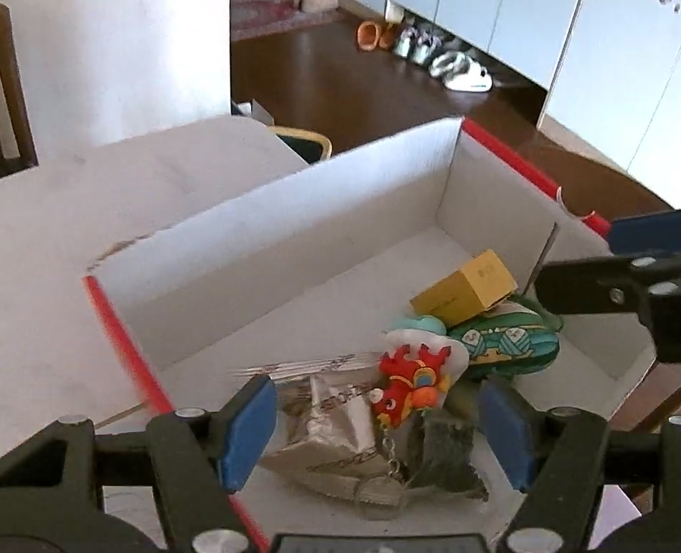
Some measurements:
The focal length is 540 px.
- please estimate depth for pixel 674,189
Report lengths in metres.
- 1.568 m
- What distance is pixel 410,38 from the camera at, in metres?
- 2.244 m
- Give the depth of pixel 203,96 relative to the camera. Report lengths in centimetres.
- 129.3 cm
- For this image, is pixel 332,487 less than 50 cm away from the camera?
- Yes
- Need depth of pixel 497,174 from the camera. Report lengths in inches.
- 14.3 in
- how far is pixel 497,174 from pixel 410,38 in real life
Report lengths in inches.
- 84.2 in
